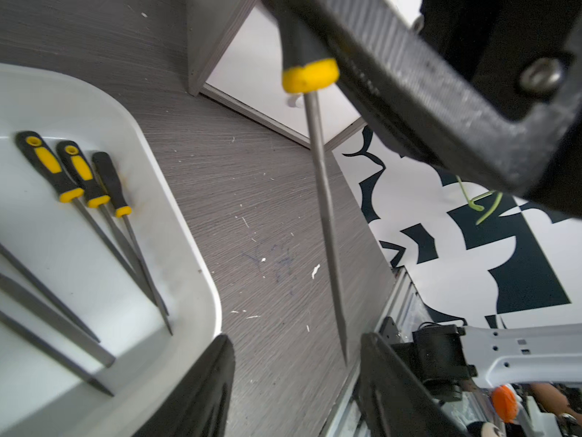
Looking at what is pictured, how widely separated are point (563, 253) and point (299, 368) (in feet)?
2.011

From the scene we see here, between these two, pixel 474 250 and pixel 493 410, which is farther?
pixel 493 410

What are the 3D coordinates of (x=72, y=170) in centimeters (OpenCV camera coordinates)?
(-19.1, -3.9, 21.3)

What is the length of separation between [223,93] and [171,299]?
0.990 feet

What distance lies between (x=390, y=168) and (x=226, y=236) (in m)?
0.507

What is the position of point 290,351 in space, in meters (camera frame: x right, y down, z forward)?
(0.000, 0.167, 0.332)

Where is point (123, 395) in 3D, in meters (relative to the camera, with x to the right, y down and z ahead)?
(-0.127, 0.125, 0.189)

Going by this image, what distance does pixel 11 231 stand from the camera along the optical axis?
18.3 centimetres

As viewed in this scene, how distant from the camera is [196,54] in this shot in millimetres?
363

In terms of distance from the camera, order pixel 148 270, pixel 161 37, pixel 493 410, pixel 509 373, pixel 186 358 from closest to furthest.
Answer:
pixel 186 358, pixel 148 270, pixel 509 373, pixel 161 37, pixel 493 410

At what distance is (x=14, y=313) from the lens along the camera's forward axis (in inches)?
6.69

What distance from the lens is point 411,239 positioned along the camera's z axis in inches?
26.47

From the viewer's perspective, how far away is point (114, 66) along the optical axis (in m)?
0.297

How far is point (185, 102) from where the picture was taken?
0.359 meters

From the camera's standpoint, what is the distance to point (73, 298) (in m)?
0.195

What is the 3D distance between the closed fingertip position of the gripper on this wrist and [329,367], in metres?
0.322

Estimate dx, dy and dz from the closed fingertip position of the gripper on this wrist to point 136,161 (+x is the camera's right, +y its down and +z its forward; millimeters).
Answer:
(-137, -95, 118)

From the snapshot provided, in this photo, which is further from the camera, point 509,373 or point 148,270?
point 509,373

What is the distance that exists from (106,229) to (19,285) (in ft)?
0.213

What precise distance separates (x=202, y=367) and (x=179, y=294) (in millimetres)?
176

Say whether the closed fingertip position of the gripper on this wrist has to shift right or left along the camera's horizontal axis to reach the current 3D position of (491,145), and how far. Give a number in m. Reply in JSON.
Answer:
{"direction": "right", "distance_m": 0.043}

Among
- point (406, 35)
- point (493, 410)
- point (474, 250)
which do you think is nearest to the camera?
point (406, 35)

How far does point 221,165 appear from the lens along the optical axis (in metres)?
0.365

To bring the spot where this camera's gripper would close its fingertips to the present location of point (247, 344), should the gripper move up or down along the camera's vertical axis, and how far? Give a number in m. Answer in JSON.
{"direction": "down", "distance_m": 0.091}

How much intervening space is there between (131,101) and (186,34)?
203 millimetres

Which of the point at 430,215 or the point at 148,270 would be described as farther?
the point at 430,215

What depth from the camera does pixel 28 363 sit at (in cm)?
16.8
